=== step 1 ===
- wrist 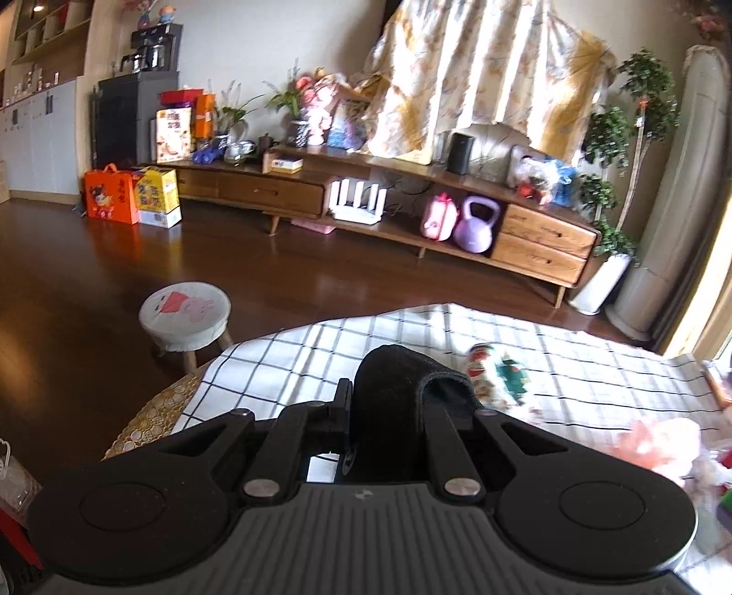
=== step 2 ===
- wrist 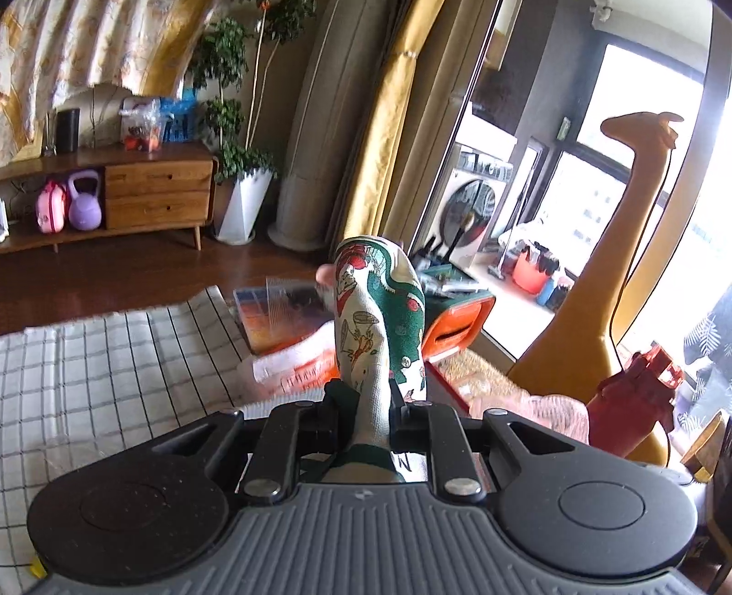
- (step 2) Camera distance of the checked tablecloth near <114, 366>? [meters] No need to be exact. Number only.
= 0.4
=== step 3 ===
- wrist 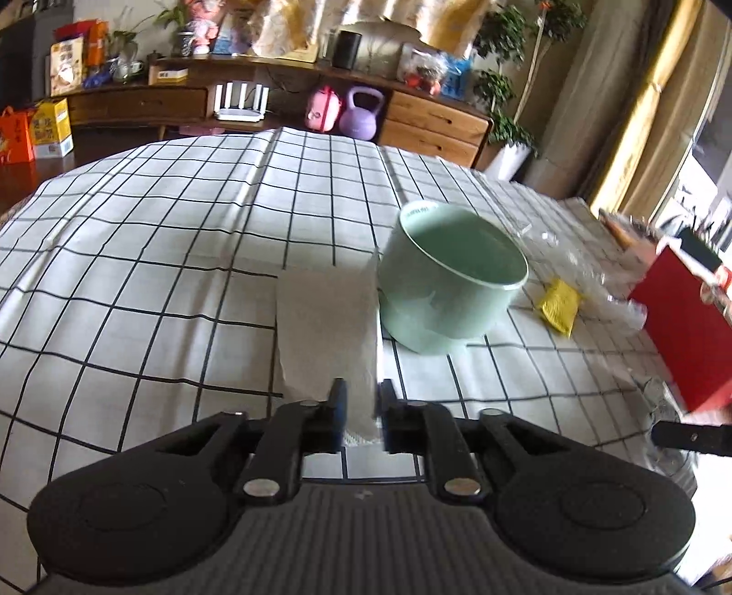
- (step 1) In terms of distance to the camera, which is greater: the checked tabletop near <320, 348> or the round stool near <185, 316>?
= round stool
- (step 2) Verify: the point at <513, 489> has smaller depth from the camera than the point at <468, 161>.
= yep
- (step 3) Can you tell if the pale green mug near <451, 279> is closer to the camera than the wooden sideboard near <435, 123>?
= yep
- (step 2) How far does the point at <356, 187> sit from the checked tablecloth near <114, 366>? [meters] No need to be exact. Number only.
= 1.3
